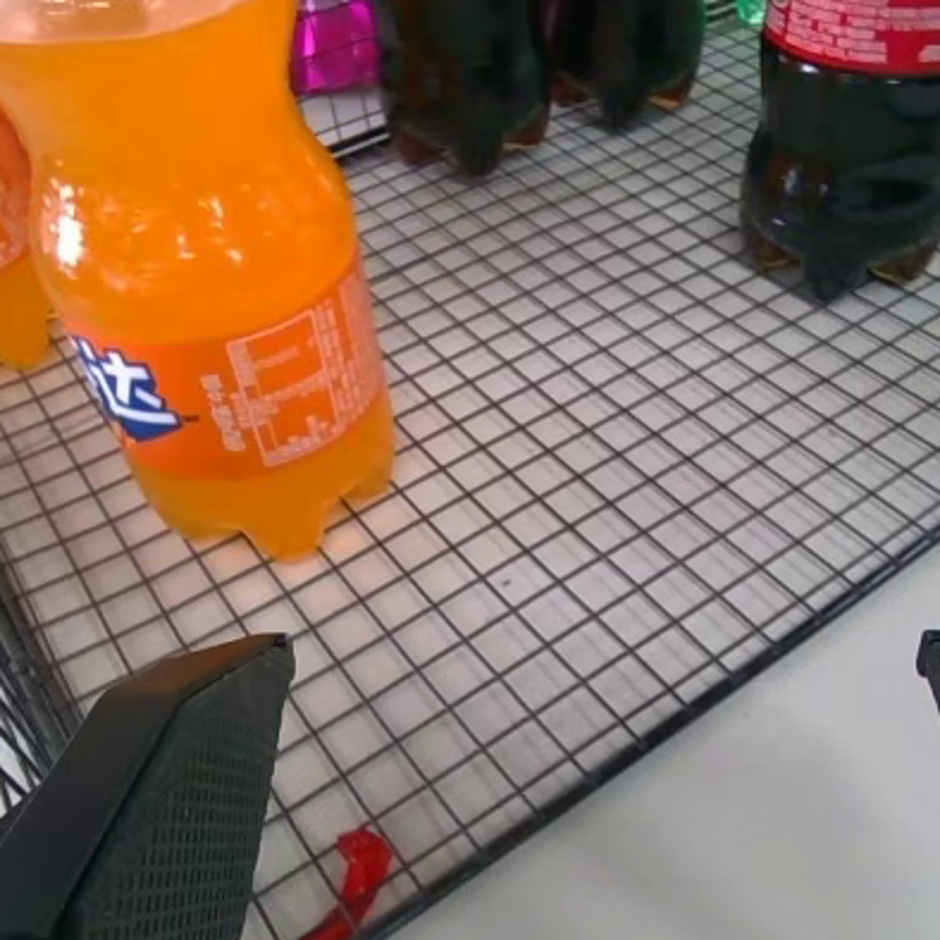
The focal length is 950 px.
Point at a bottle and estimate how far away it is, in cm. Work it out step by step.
Position in the image: (196, 242)
Edges: (54, 299), (342, 179)
Span in pixels = sqrt((342 - 54)**2 + (299 - 179)**2) = 312 px
Real span ~ 5.9 cm
Distance from the camera = focal length * real span / span in pixels = 950 * 5.9 / 312 = 18.0 cm
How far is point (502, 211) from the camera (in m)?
0.322
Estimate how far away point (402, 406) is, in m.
0.263
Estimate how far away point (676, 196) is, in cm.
32.3
